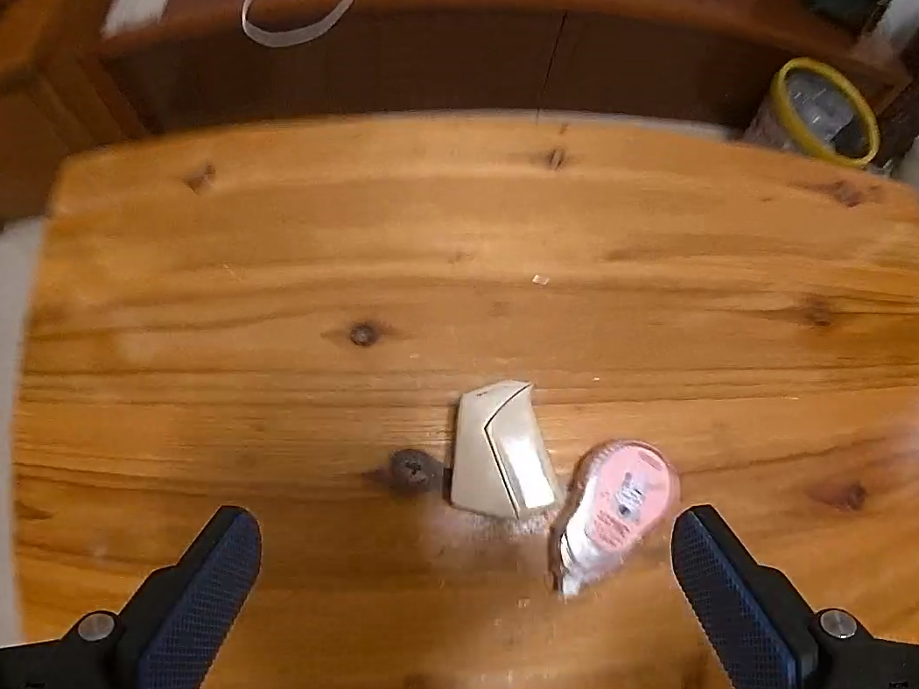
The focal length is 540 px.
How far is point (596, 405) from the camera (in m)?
0.254
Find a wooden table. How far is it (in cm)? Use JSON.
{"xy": [548, 269], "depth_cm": 26.9}
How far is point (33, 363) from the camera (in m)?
0.234
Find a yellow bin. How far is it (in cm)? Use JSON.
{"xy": [824, 116], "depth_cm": 82.7}
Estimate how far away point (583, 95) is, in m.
0.980
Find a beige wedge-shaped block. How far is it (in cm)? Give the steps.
Location: (500, 448)
Edges: (474, 389), (510, 520)
Size in pixels = √((510 − 474)² + (520 − 389)²) = 136 px
Actual size ≈ 5.7 cm
Depth = focal length × actual size ÷ size in pixels = 540 × 5.7 ÷ 136 = 22.6 cm
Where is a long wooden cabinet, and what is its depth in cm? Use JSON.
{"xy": [460, 15], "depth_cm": 75.0}
